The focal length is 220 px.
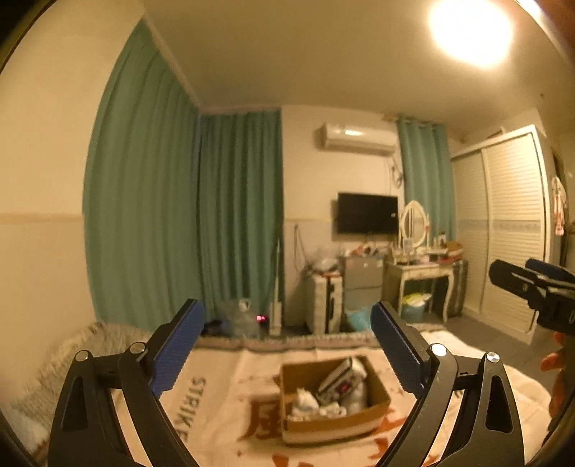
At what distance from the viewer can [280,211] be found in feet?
7.432

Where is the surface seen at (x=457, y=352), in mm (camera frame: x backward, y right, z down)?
(-460, 524, 339)

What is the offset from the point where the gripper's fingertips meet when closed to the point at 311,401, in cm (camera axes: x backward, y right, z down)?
(-25.4, 5.5, 30.8)

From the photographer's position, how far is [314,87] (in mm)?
1845

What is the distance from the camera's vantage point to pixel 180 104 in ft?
5.130

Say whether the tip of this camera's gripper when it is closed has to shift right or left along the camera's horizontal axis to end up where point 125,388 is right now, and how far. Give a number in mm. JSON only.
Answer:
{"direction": "left", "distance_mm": 55}

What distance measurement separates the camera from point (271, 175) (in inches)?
88.54

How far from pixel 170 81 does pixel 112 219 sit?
1.282 meters

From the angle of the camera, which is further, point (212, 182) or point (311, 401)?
point (212, 182)

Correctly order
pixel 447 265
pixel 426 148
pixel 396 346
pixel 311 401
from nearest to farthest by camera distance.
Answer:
pixel 396 346, pixel 311 401, pixel 447 265, pixel 426 148

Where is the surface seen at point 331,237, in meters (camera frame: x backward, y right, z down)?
(-2.267, 0.479, -0.039)

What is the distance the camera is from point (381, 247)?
2.283 m

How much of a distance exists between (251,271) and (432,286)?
2111 millimetres

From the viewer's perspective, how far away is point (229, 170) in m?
2.245

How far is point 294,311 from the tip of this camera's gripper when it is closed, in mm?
2269

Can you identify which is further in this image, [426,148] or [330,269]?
[426,148]

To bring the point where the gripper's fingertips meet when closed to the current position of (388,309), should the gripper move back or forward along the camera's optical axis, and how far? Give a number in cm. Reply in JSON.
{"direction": "back", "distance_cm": 3.1}

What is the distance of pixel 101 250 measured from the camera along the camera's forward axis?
0.789m

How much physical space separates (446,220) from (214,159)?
2852 mm

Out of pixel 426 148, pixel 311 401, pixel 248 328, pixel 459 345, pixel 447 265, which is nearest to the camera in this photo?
pixel 311 401

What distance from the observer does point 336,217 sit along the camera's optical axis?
7.432 feet

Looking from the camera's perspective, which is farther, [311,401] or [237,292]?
[237,292]

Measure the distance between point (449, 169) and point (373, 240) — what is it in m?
1.505

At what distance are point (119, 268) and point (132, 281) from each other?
0.501 ft

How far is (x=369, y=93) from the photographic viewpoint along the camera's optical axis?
1830 mm

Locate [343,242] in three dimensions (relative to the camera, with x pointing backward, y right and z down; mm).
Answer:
(-2267, 603, 5)

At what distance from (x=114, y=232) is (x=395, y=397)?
133.3 cm
